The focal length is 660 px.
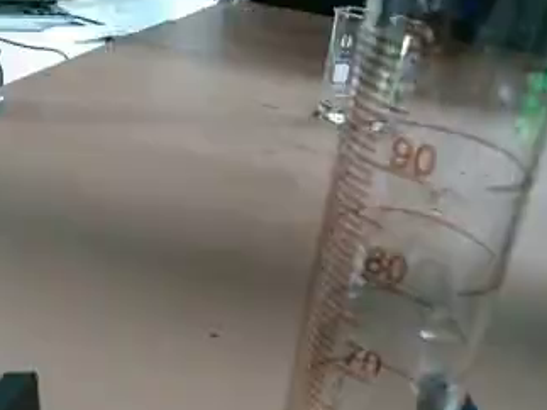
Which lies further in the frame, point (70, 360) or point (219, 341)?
point (219, 341)

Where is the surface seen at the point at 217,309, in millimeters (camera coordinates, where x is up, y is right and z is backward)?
(-54, -29, -348)

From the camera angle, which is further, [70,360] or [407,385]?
[70,360]

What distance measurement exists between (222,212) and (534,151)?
37.0 centimetres

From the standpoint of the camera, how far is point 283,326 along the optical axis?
34.3cm

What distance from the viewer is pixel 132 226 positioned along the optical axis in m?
0.418

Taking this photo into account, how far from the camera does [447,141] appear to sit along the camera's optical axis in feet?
0.310

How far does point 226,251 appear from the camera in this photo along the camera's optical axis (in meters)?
0.407

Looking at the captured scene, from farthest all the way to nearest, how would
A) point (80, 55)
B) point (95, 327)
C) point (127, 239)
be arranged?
point (80, 55)
point (127, 239)
point (95, 327)

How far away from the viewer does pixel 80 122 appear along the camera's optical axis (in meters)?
0.585

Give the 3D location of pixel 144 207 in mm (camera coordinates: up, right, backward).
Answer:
(-1, -87, -447)

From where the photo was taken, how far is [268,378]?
30.2cm

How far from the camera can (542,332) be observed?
14.92 inches

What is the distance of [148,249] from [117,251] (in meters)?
0.018

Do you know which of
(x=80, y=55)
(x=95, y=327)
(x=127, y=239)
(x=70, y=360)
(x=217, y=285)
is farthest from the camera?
(x=80, y=55)

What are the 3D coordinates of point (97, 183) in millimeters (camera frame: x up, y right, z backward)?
(15, -126, -470)

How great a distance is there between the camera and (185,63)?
2.859 feet

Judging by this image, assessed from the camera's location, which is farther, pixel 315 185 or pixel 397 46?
pixel 315 185

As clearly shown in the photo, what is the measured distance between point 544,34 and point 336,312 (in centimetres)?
5.4

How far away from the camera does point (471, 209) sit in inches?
3.86

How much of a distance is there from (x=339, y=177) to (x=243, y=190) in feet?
1.292

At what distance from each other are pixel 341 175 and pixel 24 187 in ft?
1.253

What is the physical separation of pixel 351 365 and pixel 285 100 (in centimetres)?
67.7
